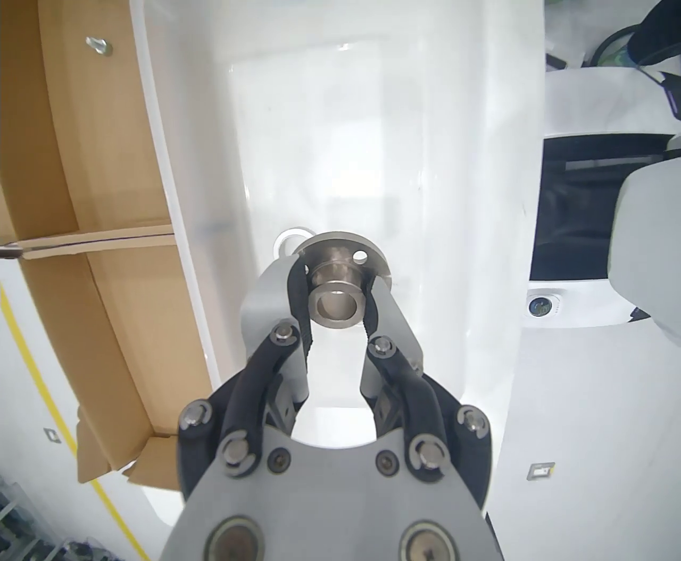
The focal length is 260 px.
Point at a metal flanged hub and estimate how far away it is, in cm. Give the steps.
Location: (341, 262)
Endpoints: (336, 232), (356, 323)
Apparent span = sqrt((356 - 336)^2 + (323 - 232)^2) = 93 px
Actual span ≈ 4.7 cm
Distance = focal length * actual span / apparent span = 260 * 4.7 / 93 = 13.1 cm
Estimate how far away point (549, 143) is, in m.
0.491
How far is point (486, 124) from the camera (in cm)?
20.9
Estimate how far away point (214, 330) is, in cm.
20.0
